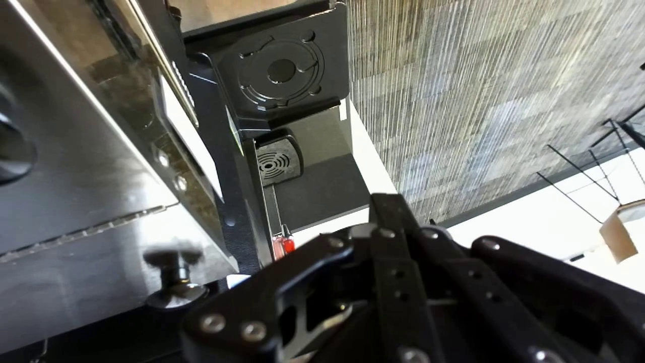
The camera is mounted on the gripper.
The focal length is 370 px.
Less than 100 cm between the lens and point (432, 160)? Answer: no
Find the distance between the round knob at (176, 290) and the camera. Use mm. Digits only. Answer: 230
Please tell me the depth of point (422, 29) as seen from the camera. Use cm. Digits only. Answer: 176.8
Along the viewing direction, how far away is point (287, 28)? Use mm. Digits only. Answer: 583
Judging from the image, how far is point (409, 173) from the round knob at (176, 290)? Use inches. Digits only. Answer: 107.5
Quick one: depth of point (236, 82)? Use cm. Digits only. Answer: 63.0
